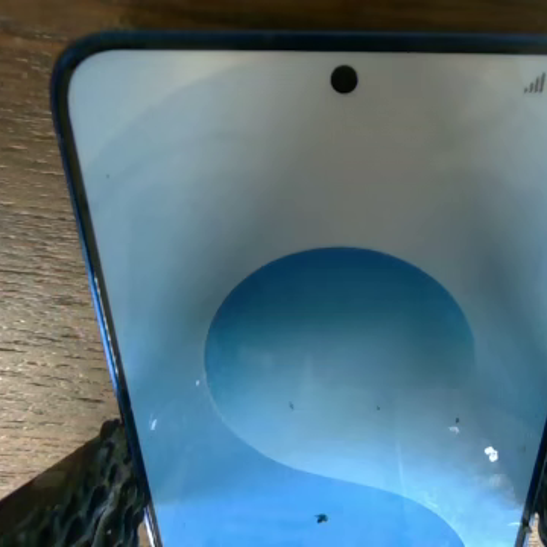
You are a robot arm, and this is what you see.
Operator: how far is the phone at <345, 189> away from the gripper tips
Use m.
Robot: 0.054 metres
